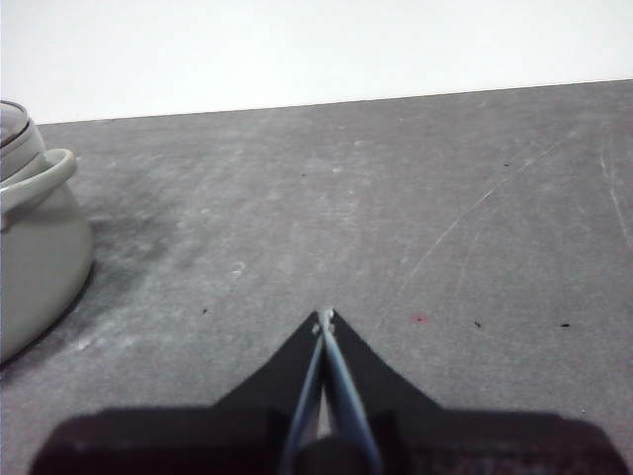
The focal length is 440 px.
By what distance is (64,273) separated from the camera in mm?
327

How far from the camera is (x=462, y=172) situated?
0.476 meters

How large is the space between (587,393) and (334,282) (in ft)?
0.581

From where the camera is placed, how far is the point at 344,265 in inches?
14.32

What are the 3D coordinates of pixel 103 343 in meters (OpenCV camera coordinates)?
(-0.158, 0.077, 0.320)

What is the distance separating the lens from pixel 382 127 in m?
0.627

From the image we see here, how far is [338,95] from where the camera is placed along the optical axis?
29.84 inches

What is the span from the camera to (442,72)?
70.8 cm

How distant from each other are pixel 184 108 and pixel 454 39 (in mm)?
477

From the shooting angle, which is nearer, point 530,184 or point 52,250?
point 52,250

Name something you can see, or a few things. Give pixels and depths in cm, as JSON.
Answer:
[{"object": "pot", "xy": [35, 257], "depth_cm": 30.0}]

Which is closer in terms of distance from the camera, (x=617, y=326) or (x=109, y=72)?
(x=617, y=326)

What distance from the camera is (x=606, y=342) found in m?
0.265

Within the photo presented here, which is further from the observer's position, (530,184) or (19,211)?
(530,184)

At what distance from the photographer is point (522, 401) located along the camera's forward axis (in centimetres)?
24.1

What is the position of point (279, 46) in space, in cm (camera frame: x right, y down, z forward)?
(-7.3, -31.0, 72.8)

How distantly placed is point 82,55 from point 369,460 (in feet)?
2.984

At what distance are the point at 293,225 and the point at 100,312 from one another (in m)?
0.179
